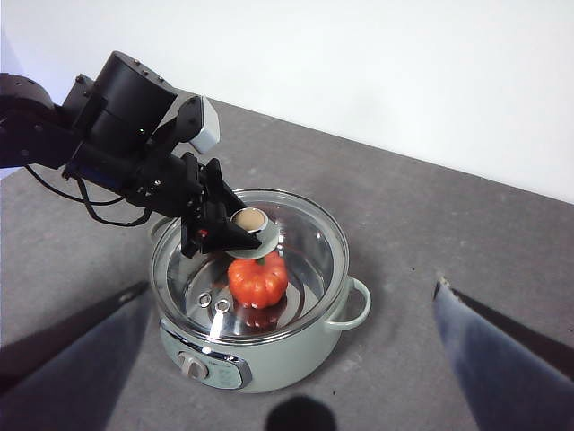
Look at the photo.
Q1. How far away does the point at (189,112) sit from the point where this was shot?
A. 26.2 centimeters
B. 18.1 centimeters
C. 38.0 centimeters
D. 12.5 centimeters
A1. C

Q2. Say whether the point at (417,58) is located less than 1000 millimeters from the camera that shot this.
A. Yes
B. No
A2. A

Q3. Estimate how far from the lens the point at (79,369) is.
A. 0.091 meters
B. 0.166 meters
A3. A

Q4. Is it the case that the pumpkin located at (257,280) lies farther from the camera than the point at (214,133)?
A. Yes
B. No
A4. A

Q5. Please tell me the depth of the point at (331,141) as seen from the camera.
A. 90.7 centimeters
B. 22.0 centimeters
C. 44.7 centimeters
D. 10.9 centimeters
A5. A

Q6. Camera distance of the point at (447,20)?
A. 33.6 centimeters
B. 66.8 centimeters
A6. B

